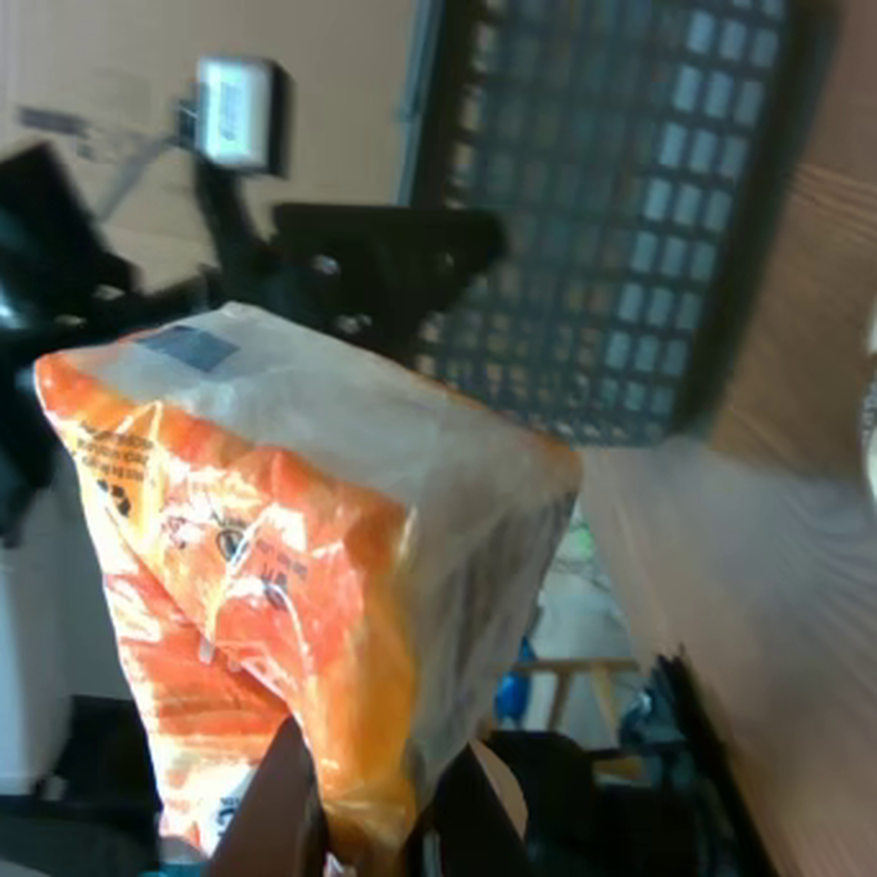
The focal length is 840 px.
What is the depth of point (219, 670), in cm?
9.7
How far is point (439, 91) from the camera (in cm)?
55.4
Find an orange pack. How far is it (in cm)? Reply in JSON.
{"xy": [329, 511], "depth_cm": 7.0}
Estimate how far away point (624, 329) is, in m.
0.608
